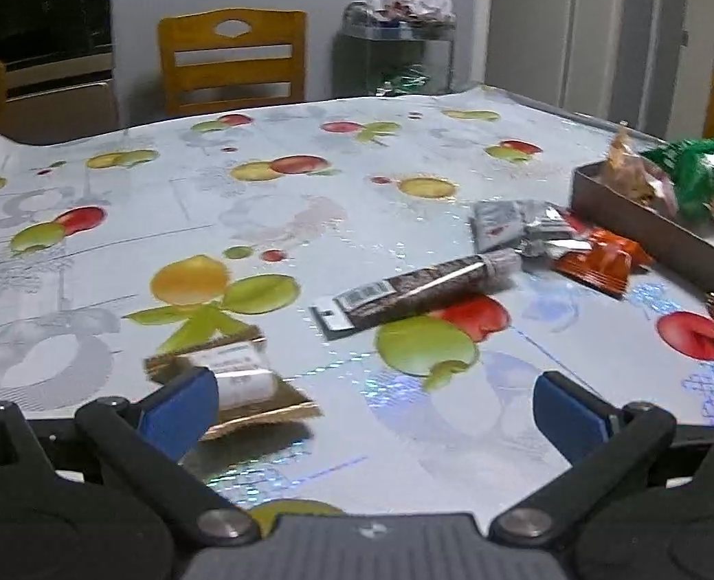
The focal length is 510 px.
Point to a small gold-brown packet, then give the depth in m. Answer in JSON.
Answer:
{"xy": [239, 377], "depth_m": 0.208}

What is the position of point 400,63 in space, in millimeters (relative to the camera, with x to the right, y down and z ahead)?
(145, -753, 1582)

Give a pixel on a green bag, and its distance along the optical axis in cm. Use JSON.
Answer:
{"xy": [713, 178], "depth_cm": 35.7}

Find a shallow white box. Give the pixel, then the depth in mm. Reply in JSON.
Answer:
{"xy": [699, 253], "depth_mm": 314}

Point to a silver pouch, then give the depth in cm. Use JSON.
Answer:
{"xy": [521, 222], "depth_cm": 35.1}

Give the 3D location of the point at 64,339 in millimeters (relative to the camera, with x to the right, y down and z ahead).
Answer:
(-173, 32, 267)

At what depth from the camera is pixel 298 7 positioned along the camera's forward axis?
1430 millimetres

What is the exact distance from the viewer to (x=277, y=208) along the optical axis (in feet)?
1.407

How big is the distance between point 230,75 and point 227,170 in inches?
38.13

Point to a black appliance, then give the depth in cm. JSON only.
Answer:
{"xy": [43, 6], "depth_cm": 100.2}

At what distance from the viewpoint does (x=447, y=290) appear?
305 millimetres

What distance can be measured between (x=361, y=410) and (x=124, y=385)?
121mm

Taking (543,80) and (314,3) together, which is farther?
(543,80)

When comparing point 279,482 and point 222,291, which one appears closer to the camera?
point 279,482

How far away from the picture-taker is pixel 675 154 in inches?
15.73

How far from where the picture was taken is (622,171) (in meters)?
0.390

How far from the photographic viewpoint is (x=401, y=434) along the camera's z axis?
0.223 meters

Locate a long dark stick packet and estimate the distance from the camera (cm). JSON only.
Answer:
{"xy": [418, 291], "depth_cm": 29.9}

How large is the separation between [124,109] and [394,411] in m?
1.458

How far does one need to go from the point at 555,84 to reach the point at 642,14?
64.2 centimetres

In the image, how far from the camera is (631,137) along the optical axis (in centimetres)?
59.4

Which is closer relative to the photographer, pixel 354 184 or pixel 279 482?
pixel 279 482

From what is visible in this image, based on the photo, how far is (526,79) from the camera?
8.450ft
